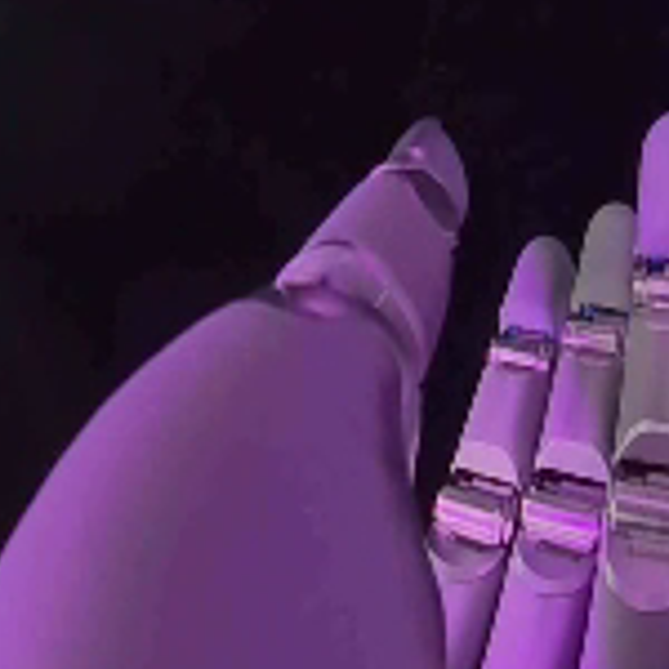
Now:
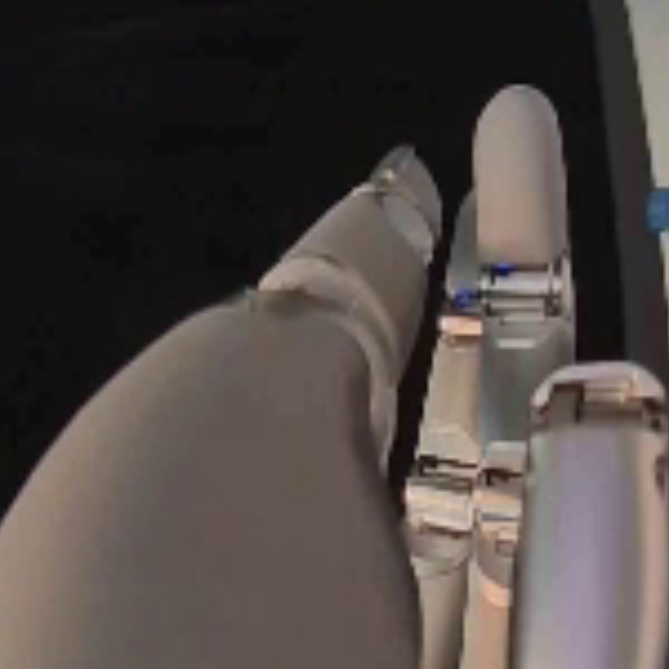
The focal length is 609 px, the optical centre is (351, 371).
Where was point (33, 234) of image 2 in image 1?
[165, 61]
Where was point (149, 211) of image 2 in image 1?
[287, 54]
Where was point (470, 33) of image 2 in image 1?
out of view
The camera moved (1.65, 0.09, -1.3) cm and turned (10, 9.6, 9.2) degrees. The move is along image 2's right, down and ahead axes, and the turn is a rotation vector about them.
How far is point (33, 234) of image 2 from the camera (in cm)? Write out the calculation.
Same point in image 1: (165, 61)
Lens distortion: too large to triangulate
Depth by eye ≈ 71.0 cm
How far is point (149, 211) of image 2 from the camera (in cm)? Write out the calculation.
Same point in image 1: (287, 54)
Lens distortion: too large to triangulate
Depth by eye ≈ 69.3 cm
